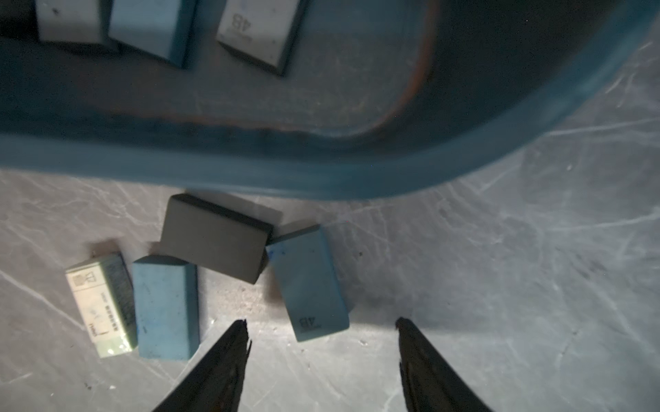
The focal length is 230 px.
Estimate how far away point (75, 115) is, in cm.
9.9
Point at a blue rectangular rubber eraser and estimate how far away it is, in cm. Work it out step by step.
Location: (307, 282)
Opposite edges: (293, 232), (322, 336)
Apparent size = √((322 − 293)² + (336 − 232)²) = 108 px
Physical size ≈ 4.5 cm
Depth = focal length × physical size ÷ apparent size = 230 × 4.5 ÷ 108 = 9.6 cm
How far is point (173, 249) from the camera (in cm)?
10.1
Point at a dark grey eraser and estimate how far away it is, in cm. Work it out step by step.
Location: (214, 239)
Opposite edges: (164, 220), (265, 254)
Apparent size = √((265 − 164)² + (254 − 220)²) = 107 px
Physical size ≈ 4.6 cm
Depth = focal length × physical size ÷ apparent size = 230 × 4.6 ÷ 107 = 9.9 cm
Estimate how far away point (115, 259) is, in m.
0.110
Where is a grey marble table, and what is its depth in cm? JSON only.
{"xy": [500, 285], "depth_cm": 10.5}
